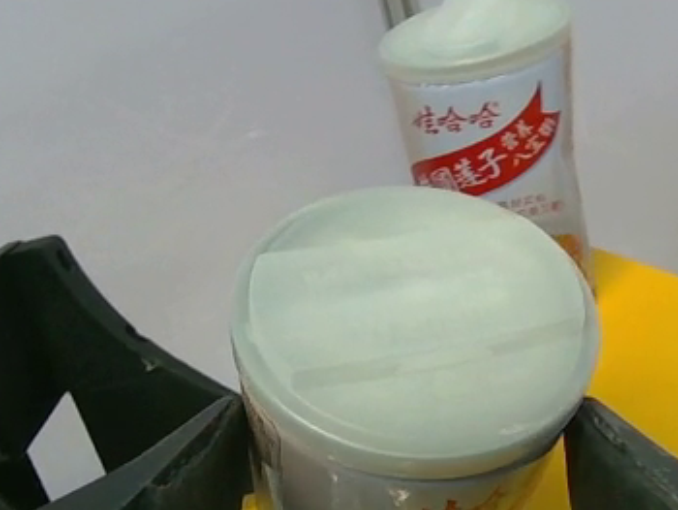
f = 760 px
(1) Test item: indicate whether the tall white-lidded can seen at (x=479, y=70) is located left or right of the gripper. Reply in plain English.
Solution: From the hand's current position, the tall white-lidded can seen at (x=479, y=70) is to the right.
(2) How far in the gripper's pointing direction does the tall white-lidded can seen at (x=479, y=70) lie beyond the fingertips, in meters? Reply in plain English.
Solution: Counting only the direction the gripper points, the tall white-lidded can seen at (x=479, y=70) is ahead of the jaw tips by 0.133m.
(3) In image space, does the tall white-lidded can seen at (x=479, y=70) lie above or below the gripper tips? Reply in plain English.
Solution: In the image, the tall white-lidded can seen at (x=479, y=70) is above the gripper tips.
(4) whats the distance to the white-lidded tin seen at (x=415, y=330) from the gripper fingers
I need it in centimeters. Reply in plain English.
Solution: Measured from the fingertips, the white-lidded tin seen at (x=415, y=330) is 3.1cm away.
